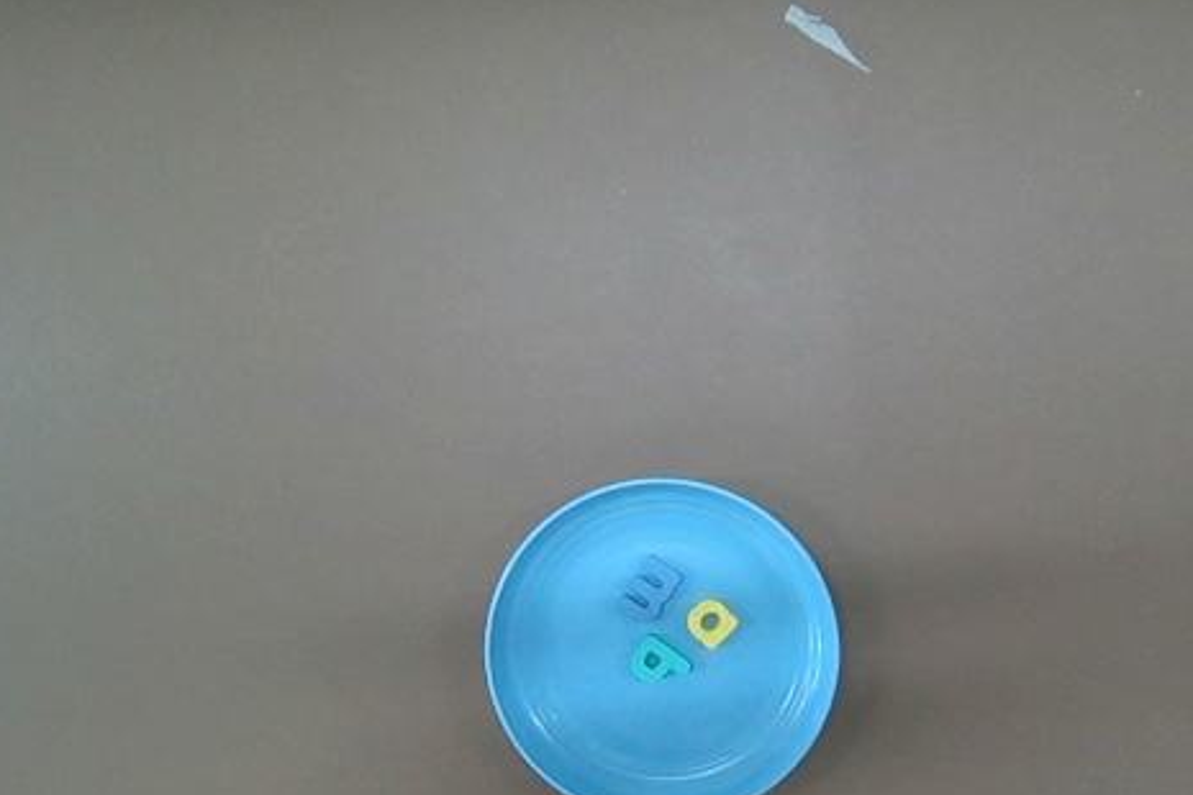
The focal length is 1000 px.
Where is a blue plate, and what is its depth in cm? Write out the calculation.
Position in the image: (665, 624)
Edges: (486, 651), (840, 651)
Size in the image = 840 - 486 = 354 px
Physical size ≈ 19.7 cm
Depth = focal length · physical size / size in the image = 1000 · 19.7 / 354 = 55.6 cm
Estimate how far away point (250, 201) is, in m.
0.55
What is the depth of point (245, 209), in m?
0.55
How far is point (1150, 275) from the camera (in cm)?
55.0
